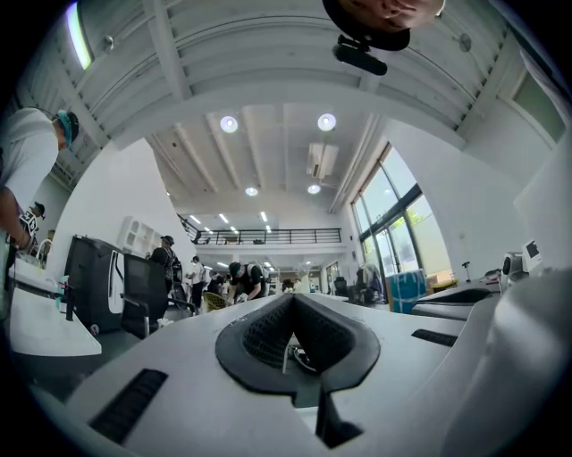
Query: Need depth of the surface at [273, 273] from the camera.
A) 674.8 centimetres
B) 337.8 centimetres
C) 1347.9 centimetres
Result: A
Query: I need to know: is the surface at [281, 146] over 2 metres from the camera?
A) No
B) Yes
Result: B
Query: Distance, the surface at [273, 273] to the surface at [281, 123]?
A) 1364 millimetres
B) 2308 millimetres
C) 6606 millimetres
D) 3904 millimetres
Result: C
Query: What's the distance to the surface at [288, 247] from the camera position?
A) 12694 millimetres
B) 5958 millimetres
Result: B
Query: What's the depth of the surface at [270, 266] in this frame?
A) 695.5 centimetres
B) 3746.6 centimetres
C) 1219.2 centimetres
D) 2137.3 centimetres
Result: A
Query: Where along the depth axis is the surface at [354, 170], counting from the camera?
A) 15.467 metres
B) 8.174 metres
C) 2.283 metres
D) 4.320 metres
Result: D
